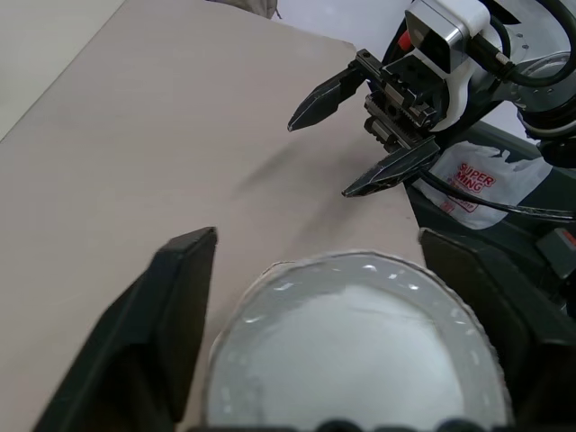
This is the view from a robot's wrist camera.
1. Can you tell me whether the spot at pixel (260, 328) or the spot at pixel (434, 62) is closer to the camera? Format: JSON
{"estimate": "spot at pixel (260, 328)"}
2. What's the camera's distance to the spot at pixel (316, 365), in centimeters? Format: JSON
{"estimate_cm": 6.2}
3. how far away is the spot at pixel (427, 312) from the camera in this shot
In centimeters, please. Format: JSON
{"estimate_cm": 6.9}
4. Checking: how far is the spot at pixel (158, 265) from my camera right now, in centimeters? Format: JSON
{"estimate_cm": 7.2}
